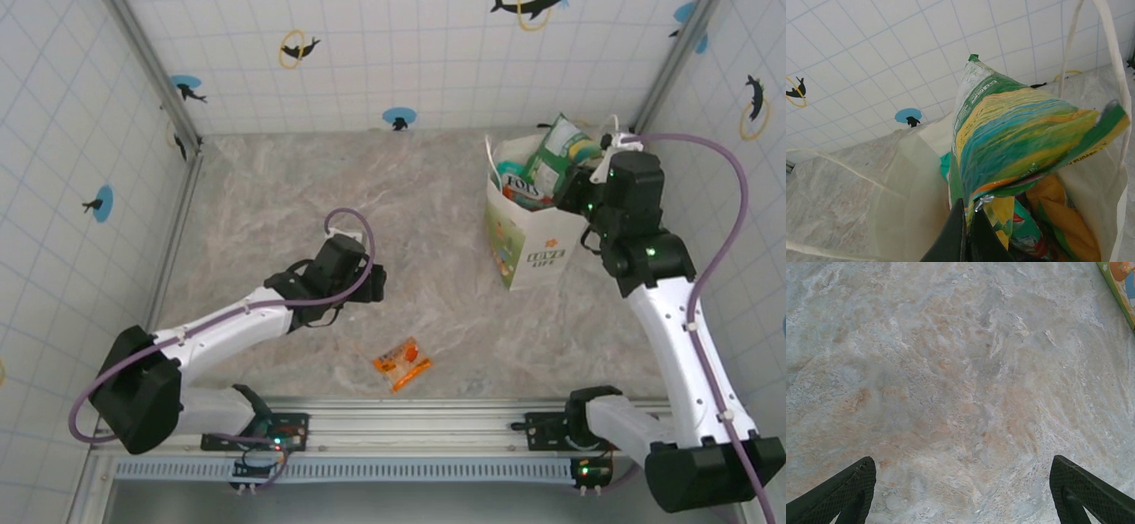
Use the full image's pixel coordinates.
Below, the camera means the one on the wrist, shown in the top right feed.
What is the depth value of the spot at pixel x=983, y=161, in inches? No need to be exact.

The depth is 3 inches.

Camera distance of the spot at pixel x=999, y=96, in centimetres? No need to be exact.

That's 10 centimetres.

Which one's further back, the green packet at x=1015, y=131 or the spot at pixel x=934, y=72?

The spot at pixel x=934, y=72, by depth.

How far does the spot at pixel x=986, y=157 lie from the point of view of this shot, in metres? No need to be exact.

Roughly 0.08 metres.

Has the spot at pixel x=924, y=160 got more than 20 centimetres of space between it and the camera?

Yes

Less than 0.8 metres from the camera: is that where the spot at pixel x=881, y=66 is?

Yes

